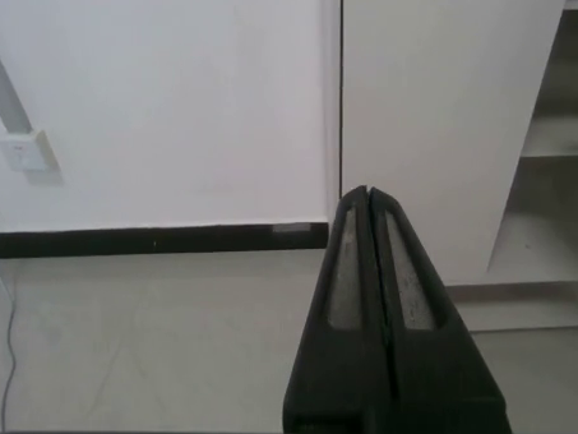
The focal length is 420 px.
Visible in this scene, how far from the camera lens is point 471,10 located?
0.36 meters

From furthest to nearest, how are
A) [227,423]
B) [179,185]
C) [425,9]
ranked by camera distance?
[179,185], [227,423], [425,9]

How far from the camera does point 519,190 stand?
705 millimetres

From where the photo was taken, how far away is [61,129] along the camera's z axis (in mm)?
677

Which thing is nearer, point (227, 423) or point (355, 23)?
point (355, 23)

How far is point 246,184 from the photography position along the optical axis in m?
0.72

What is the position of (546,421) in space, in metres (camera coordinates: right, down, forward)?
(0.361, 0.288, 0.540)

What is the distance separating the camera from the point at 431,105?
41.2 centimetres

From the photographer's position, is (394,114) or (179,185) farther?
(179,185)

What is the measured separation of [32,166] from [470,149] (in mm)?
651

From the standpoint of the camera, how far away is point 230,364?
2.048 feet

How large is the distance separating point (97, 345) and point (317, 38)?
1.859ft

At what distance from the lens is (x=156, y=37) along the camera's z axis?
23.72 inches

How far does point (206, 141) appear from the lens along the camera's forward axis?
0.68m

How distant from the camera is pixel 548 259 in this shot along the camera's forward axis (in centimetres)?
59.7

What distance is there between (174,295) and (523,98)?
597mm

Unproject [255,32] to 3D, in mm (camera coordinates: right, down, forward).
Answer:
(-46, -261, 592)

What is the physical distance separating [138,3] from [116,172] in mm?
265

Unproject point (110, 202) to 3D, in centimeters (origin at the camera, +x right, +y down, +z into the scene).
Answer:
(-30.3, -2.5, 74.1)

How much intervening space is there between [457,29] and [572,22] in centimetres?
32.8

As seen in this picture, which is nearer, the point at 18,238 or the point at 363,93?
the point at 363,93

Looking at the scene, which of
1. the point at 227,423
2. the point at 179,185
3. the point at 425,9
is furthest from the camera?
the point at 179,185

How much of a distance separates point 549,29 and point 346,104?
0.675 ft
